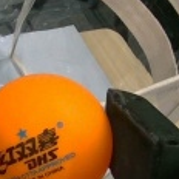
Estimate how far from the lens the orange ping-pong ball at pixel x=42, y=141 is.
Options: 1 inch | 2 inches | 3 inches
3 inches
From the camera's point of view, which is nearer: pixel x=152, y=54 or pixel x=65, y=61?
Options: pixel x=65, y=61 | pixel x=152, y=54
pixel x=152, y=54
does pixel x=155, y=74 sit further than 20 inches away from the lens
Options: Yes | No
No
